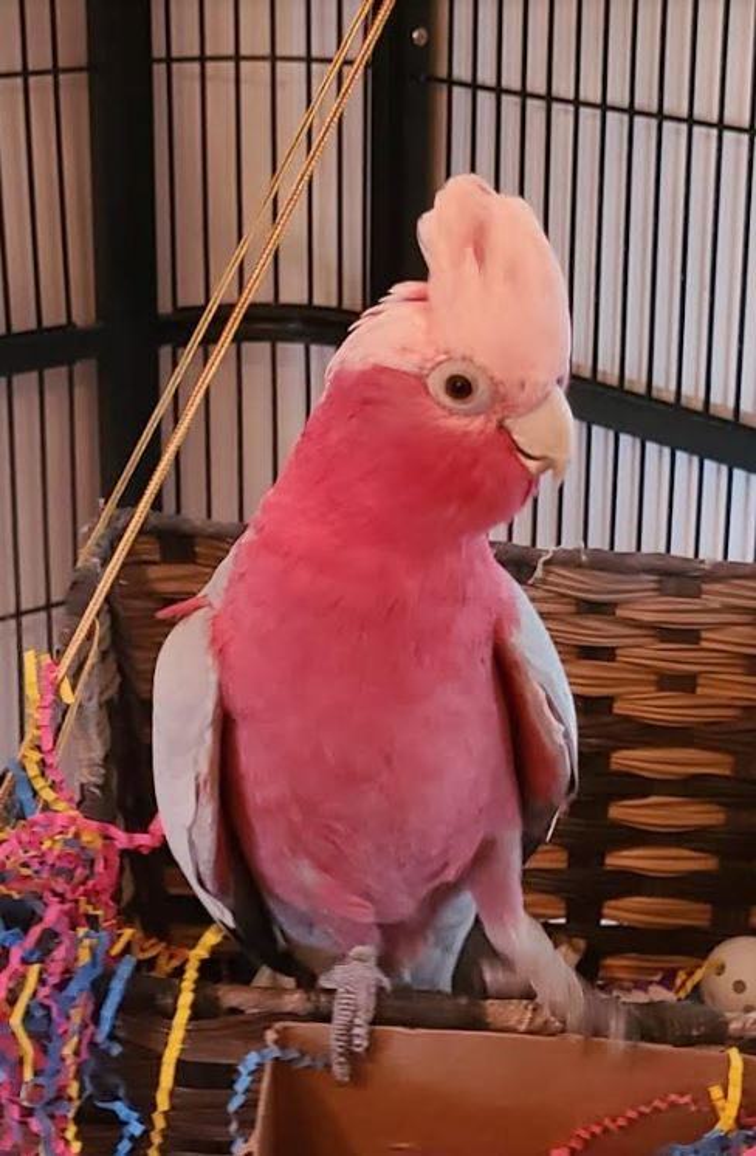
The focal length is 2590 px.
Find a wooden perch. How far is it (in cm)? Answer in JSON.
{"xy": [398, 1009], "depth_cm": 77.7}
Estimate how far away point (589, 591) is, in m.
1.08
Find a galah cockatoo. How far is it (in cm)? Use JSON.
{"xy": [389, 646], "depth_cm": 81.2}
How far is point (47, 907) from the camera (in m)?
0.78
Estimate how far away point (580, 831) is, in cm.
112.4
